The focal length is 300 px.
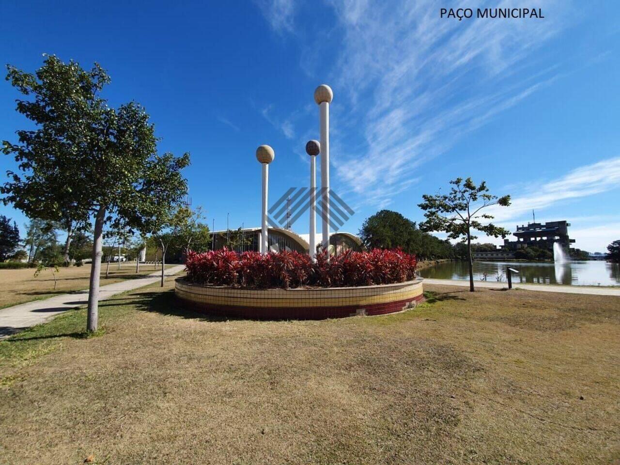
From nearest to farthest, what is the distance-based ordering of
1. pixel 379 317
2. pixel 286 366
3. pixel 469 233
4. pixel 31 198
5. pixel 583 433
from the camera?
pixel 583 433 < pixel 286 366 < pixel 31 198 < pixel 379 317 < pixel 469 233

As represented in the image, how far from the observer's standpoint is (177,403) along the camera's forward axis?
3113mm

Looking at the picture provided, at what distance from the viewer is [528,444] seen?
2441 millimetres

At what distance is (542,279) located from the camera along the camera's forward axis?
2128 centimetres

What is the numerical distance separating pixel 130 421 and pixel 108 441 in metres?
0.28

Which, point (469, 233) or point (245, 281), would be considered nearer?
point (245, 281)

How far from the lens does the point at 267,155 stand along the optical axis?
12859 millimetres

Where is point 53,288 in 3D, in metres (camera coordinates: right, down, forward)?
(-11.64, 2.56, 13.66)

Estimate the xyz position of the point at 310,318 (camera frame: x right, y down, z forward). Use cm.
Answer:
(2, 198, 690)

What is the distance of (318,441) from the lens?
250 centimetres

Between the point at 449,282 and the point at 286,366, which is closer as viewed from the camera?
the point at 286,366

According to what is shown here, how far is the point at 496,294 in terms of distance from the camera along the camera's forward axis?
35.0 ft

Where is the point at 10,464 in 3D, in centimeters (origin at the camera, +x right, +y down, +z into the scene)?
(-225, 174, 226)

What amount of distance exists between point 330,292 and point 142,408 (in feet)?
15.0

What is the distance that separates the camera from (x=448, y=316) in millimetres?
7434

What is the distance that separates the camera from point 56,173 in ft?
17.4

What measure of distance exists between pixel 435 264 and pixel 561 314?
61785mm

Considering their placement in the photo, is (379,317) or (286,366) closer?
(286,366)

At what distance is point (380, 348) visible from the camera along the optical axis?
486 centimetres

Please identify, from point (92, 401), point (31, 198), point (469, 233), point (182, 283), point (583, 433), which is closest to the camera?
point (583, 433)

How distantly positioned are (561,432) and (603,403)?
3.17 feet

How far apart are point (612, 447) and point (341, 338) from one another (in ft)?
11.6

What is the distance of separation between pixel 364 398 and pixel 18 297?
13495mm
